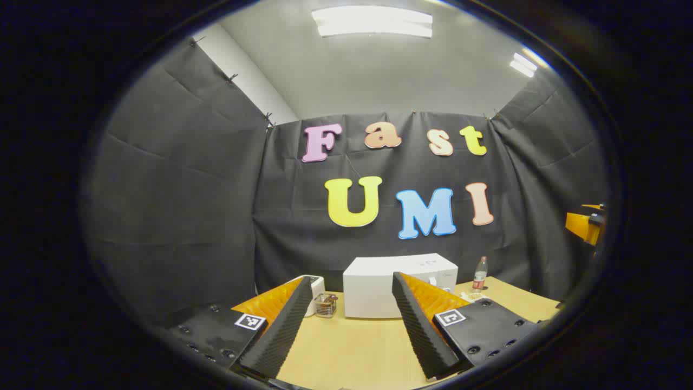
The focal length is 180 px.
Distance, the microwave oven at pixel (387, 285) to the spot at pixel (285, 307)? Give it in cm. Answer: 59.1 centimetres.
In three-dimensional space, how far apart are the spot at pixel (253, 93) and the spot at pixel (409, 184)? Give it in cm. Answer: 225.2 centimetres.
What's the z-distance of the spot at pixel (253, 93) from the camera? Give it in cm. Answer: 162.4 centimetres.
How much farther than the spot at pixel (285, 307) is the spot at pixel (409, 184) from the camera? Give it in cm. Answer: 95.3 centimetres.
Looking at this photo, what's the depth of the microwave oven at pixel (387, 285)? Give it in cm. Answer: 56.1 centimetres.
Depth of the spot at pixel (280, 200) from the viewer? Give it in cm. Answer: 108.5 centimetres.
